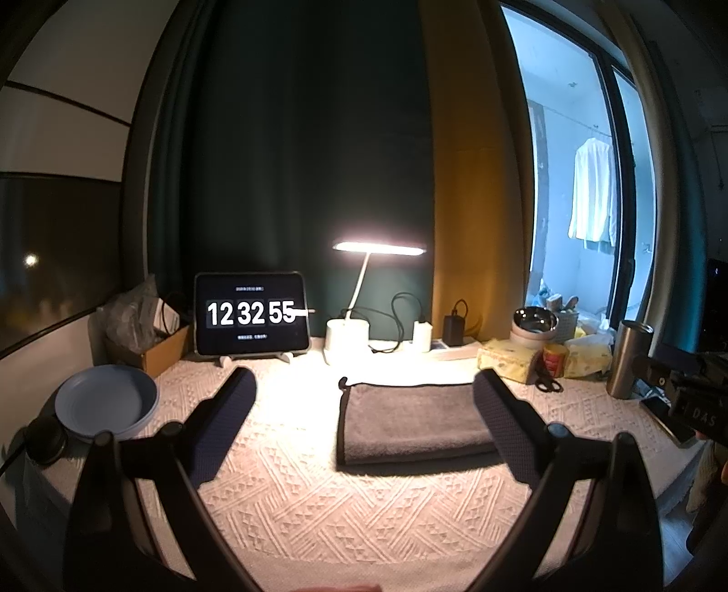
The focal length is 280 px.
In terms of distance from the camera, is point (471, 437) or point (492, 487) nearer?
point (492, 487)

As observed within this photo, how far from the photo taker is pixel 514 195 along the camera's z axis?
57.1 centimetres

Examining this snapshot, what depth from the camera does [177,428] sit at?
0.210 ft

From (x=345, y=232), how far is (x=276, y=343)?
0.934 feet

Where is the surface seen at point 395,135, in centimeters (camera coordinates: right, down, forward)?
(7.3, -35.4, 55.1)

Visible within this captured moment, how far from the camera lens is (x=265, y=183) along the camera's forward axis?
0.569 m

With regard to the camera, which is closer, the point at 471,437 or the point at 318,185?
the point at 471,437

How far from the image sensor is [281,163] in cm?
56.6

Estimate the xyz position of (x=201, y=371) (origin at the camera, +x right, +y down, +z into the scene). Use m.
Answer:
(-0.312, 0.150, 0.460)

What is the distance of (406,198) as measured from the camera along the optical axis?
0.593m

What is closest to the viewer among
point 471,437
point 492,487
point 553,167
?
point 492,487

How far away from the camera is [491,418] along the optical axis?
0.086m

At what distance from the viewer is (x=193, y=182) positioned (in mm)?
535

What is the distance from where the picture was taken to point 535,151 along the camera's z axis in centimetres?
195.0

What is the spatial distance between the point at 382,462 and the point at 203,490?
0.220 metres

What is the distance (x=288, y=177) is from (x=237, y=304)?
0.996ft

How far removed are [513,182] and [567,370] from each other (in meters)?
0.452

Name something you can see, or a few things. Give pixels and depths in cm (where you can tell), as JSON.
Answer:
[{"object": "blue plate", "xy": [107, 401]}, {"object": "lit desk lamp", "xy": [351, 337], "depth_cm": 59.4}, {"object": "tablet clock", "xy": [251, 313], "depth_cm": 56.0}, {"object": "grey towel", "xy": [412, 421], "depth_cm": 37.3}, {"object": "white textured tablecloth", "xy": [319, 510], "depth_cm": 22.3}]
